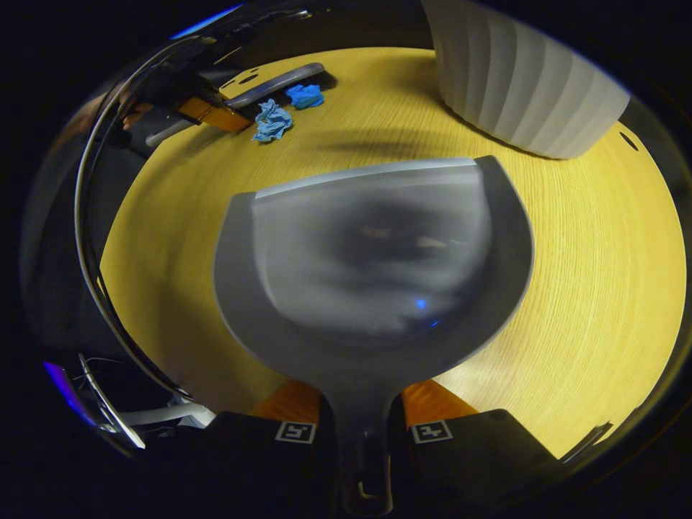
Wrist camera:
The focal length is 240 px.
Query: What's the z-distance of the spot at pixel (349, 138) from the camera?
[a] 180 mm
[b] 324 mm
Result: [a]
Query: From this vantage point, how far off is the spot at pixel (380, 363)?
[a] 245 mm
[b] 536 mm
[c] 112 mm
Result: [c]
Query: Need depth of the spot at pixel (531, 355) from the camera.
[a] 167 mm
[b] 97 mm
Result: [b]
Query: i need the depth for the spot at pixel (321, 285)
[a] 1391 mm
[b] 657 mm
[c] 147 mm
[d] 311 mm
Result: [c]
